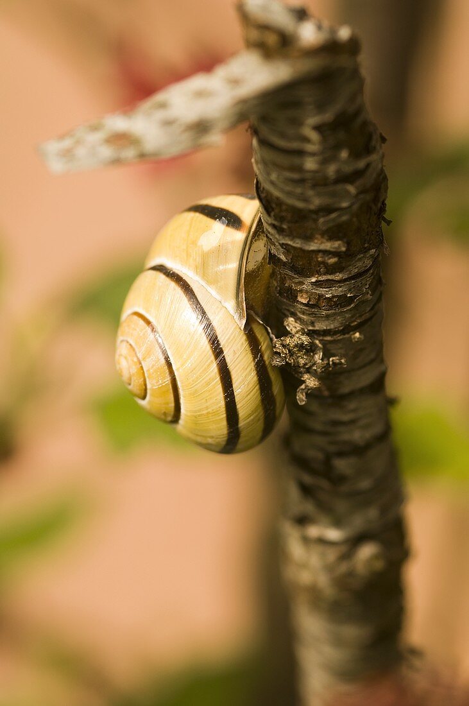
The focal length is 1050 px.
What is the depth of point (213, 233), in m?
0.089
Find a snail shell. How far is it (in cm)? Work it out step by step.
Pixel: (204, 327)
Endpoints: (203, 202), (206, 447)
Size in pixels = √((206 − 203)² + (447 − 202)²) = 245 px
Real size ≈ 2.1 cm
Distance = focal length × real size ÷ size in pixels = 1050 × 2.1 ÷ 245 = 9.0 cm
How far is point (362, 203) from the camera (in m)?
0.073
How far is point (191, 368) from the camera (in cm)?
9.0
